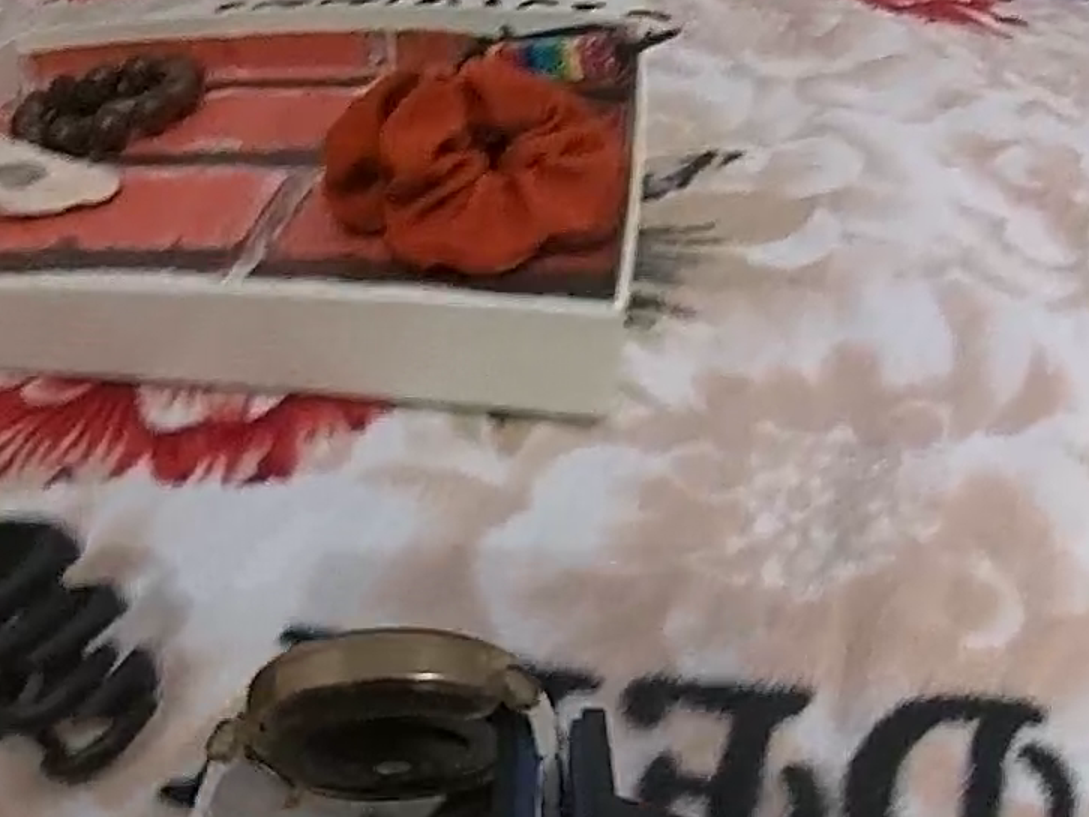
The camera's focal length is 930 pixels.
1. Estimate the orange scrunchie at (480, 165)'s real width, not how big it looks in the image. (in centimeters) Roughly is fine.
9 centimeters.
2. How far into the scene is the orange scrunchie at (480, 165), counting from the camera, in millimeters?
268 millimeters.
